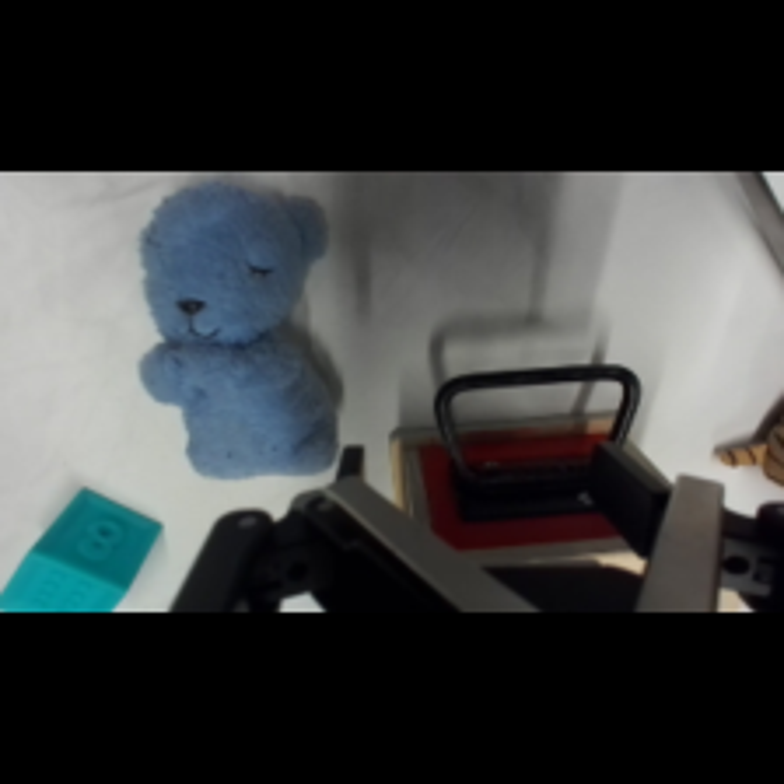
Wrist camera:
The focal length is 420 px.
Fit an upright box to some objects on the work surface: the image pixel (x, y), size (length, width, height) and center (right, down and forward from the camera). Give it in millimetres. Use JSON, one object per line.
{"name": "blue teddy bear", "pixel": [225, 264], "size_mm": [136, 77, 64], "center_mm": [-70, -24, 208]}

